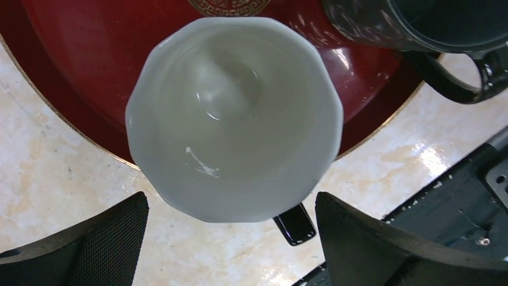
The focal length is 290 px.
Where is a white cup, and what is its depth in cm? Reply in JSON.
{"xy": [246, 181], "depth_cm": 12.5}
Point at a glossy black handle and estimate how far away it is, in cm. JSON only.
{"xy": [492, 60], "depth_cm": 13.8}
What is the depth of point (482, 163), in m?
0.246
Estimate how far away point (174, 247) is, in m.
0.273
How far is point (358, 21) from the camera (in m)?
0.156
